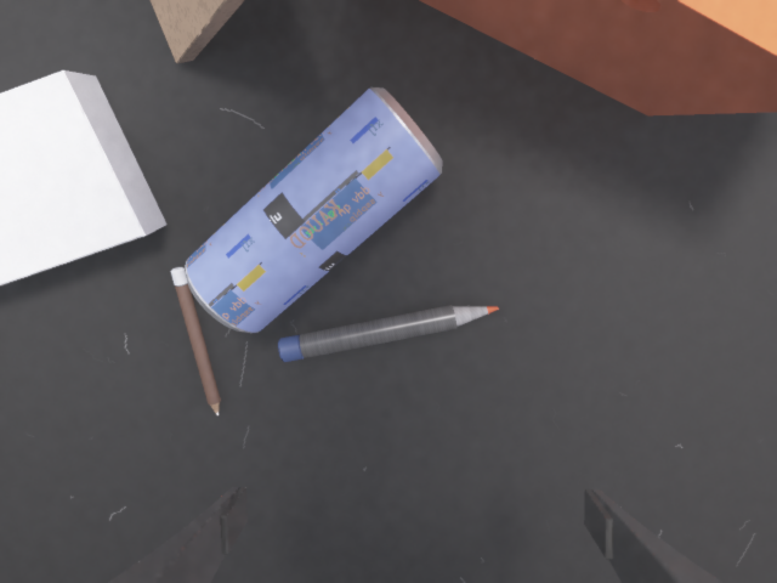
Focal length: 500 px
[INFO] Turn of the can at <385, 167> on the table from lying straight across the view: 41°
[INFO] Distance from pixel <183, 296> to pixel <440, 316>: 0.15m
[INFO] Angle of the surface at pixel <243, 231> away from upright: 48°
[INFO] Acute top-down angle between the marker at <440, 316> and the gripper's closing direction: 10°
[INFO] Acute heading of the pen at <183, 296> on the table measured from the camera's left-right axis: 83°
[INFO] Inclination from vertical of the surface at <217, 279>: 70°
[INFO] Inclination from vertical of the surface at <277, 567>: 90°
